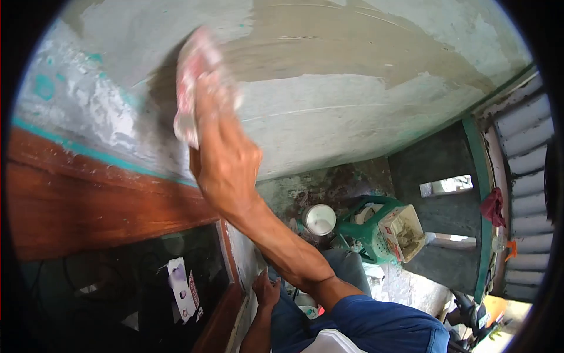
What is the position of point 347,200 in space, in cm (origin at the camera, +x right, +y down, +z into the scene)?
(46.2, 14.8, 125.8)

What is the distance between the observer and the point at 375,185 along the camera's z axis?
4.281 ft

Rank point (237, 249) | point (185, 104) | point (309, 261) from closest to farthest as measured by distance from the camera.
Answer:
point (185, 104) → point (309, 261) → point (237, 249)

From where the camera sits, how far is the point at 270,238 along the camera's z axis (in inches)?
10.08

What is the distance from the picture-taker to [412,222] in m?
0.70

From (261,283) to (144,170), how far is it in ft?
1.97

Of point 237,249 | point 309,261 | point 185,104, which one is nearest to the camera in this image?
point 185,104

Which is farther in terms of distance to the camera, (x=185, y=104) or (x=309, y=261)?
(x=309, y=261)

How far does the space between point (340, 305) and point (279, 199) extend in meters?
1.03

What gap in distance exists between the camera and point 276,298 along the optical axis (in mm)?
580

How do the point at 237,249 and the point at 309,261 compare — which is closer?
the point at 309,261

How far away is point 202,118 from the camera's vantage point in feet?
0.51

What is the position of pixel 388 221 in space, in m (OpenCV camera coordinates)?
(0.463, 0.179, 0.685)

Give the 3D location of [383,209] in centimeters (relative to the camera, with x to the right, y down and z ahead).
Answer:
(54.7, 16.1, 87.4)

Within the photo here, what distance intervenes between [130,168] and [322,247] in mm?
1221

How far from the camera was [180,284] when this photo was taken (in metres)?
0.28

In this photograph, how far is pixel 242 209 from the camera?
226 millimetres

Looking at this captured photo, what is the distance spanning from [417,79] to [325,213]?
2.878ft

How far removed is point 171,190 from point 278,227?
0.754 feet

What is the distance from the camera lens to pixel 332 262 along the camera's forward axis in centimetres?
78.4

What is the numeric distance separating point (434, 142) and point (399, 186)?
0.48m

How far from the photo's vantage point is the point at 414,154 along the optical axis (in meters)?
1.06
